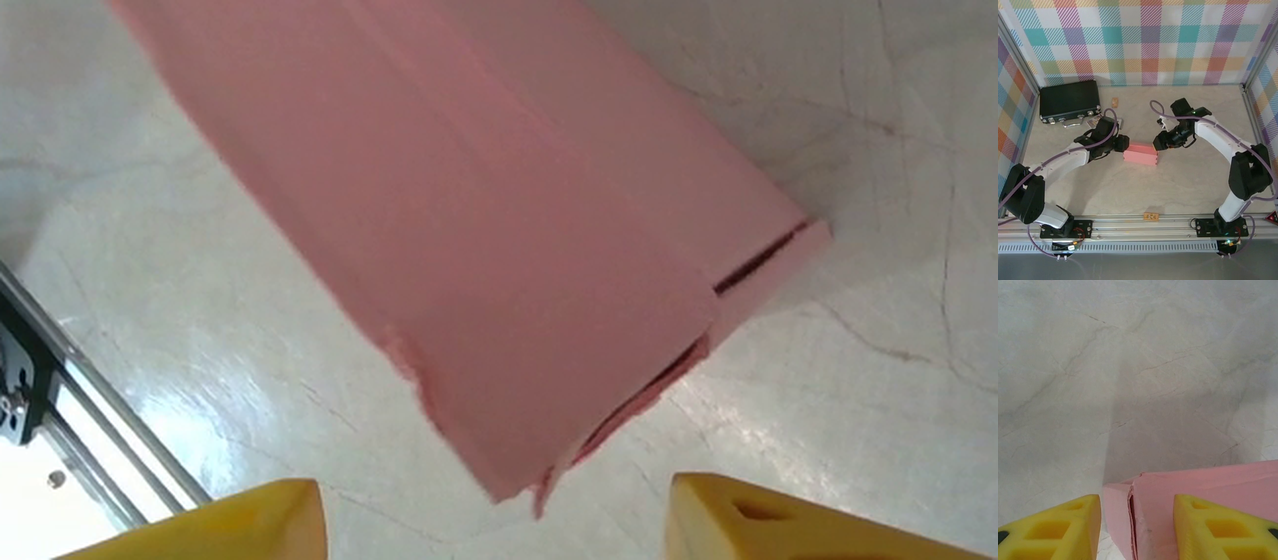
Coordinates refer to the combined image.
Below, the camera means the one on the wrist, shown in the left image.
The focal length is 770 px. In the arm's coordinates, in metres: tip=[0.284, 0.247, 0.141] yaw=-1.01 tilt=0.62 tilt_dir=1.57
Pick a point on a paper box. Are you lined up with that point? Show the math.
Paper box: pixel (431, 207)
Spot straight below the gripper: (528, 488)
Gap right in the image: about -0.020 m
Gap up in the image: about 0.035 m
Image right, in the arm's axes = (cos(yaw), sin(yaw)) = (cos(-1.01), sin(-1.01)) = (0.532, -0.847)
Image up, in the arm's axes = (-sin(yaw), cos(yaw)) = (0.847, 0.532)
Move = gap right * image right + gap up * image up = -0.020 * (0.532, -0.847) + 0.035 * (0.847, 0.532) = (0.019, 0.036) m
New position = tip + move = (0.284, 0.247) + (0.019, 0.036) = (0.303, 0.283) m
Length of the move = sqrt(0.019^2 + 0.036^2) = 0.041 m
Lined up (within 0.02 m)? 0.041 >= 0.02, so no
